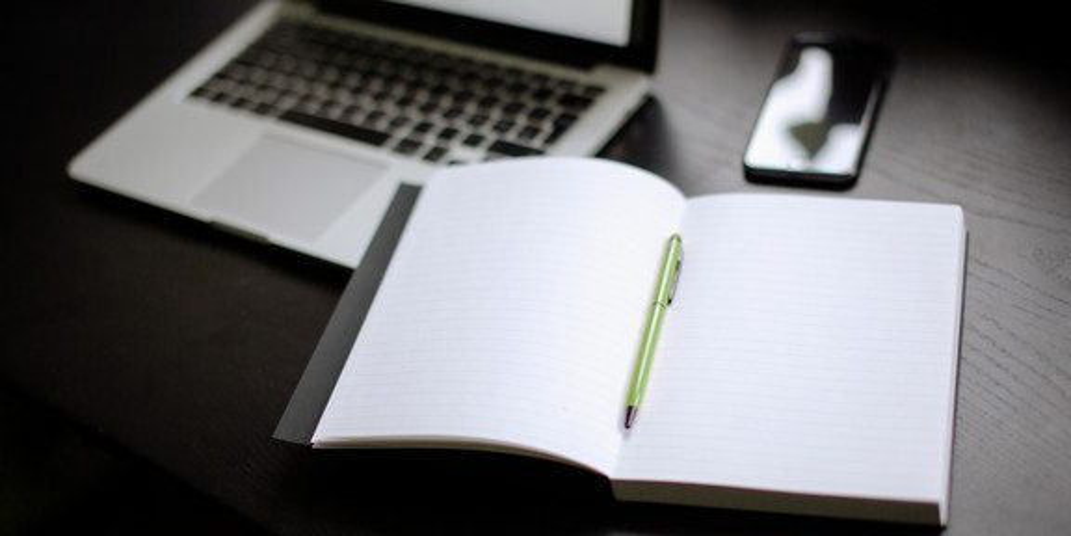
range offset the black smartphone seen at (819, 112) behind the open notebook seen at (731, 354): 6 inches
the pen seen at (655, 326) z-depth: 26 inches
range the laptop keyboard seen at (400, 95) to the white page seen at (512, 311): 11 inches
Euclidean the black smartphone seen at (819, 112)–the pen seen at (655, 326): 9 inches
dist the surface at (67, 328) to the open notebook seen at (731, 354): 16 inches
